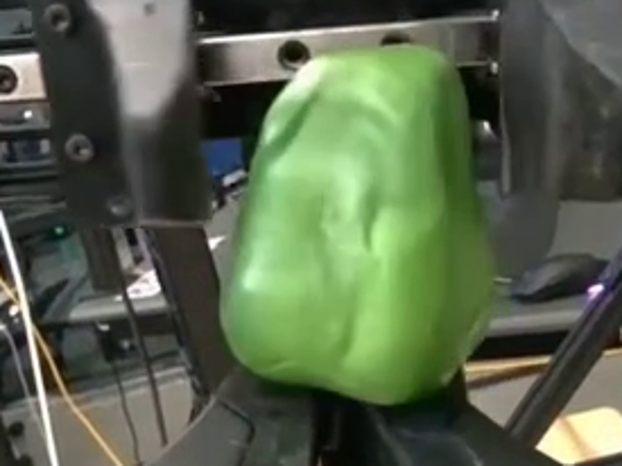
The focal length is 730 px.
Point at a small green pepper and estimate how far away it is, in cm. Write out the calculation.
Position in the image: (356, 225)
Edges: (244, 191), (490, 245)
Apparent size = sqrt((490 - 244)**2 + (245 - 191)**2) = 252 px
True size ~ 3.0 cm
Distance from the camera = focal length * true size / apparent size = 730 * 3.0 / 252 = 8.7 cm
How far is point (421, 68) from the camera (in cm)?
9.0
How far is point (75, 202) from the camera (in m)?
0.151
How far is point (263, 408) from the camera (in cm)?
7.1
